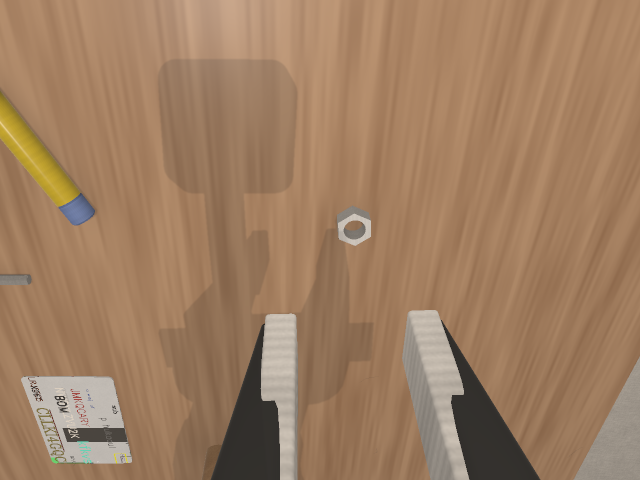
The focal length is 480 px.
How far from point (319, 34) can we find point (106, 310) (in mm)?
184

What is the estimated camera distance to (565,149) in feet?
0.752

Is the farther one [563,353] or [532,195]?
[563,353]

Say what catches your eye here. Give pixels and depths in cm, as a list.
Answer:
- card (79, 418): 31.2 cm
- nut (355, 234): 24.4 cm

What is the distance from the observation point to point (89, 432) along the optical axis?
12.60 inches

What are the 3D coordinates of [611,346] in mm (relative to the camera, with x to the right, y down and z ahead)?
(181, 66, 301)

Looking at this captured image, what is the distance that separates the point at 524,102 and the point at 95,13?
0.183 m

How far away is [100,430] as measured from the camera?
0.319 metres

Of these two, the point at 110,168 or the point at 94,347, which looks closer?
the point at 110,168

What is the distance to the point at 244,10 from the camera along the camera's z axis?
0.192 meters

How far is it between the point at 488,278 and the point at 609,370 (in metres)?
0.121

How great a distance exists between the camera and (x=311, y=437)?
335mm

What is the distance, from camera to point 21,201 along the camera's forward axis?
231 mm

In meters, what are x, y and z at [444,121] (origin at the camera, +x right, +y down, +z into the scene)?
(0.056, -0.054, 0.219)

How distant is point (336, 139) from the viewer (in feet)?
0.727

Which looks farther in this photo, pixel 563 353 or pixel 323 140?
pixel 563 353

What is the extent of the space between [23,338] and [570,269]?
0.310m

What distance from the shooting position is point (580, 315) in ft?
0.938
